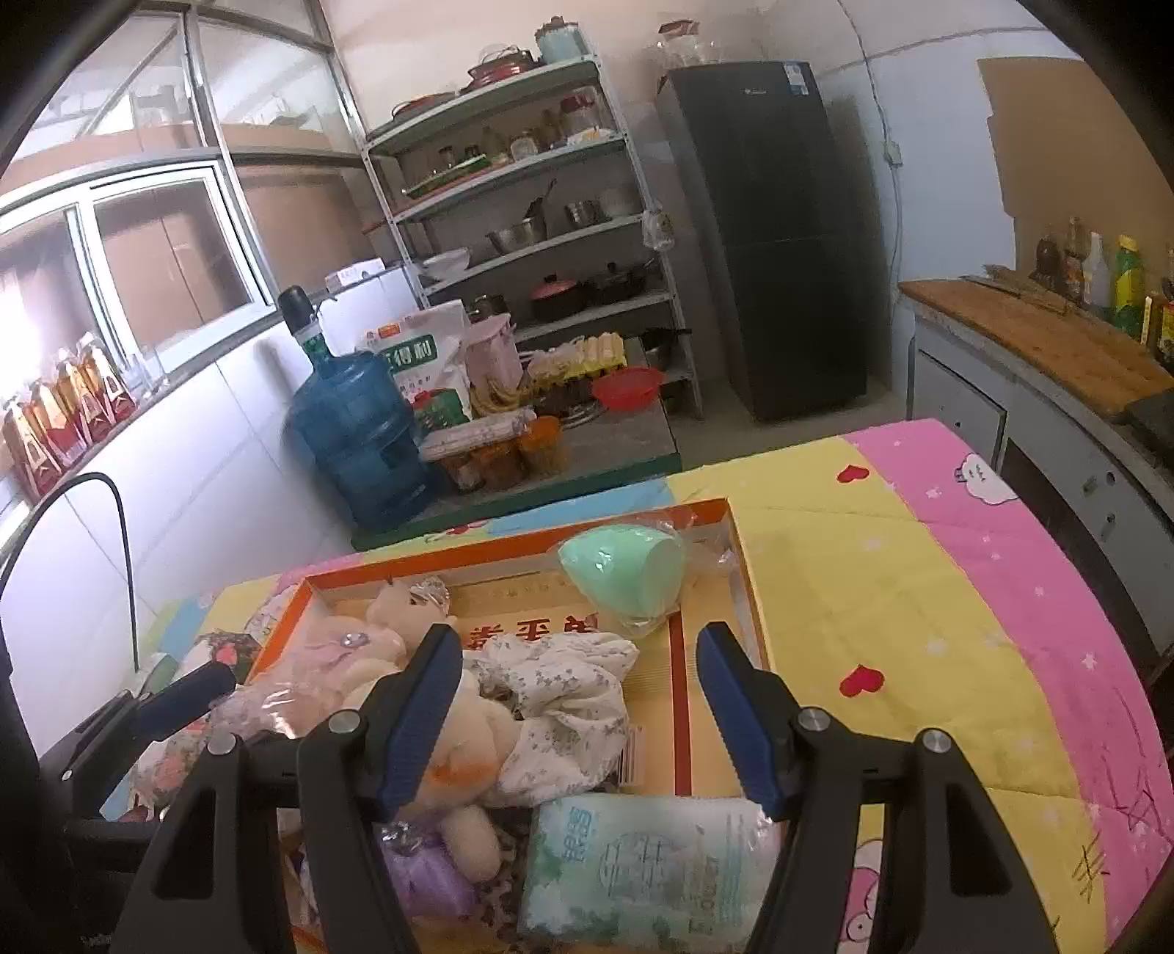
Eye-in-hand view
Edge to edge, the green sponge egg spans 5.0 cm.
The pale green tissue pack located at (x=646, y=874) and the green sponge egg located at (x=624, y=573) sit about 12.1 cm from each other.
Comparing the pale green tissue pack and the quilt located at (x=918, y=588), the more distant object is the quilt.
